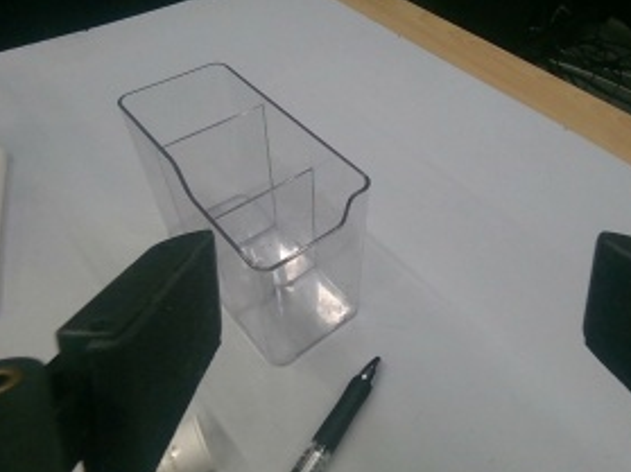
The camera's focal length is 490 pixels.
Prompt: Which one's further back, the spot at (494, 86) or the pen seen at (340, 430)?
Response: spot at (494, 86)

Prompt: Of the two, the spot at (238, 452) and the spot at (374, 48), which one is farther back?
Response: spot at (374, 48)

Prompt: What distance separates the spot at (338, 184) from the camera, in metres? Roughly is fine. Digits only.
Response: 0.23

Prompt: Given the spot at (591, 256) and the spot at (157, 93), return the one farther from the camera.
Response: spot at (591, 256)

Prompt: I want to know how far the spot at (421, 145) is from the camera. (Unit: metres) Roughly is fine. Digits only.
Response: 0.39

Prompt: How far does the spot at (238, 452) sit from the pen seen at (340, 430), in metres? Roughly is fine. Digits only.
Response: 0.05

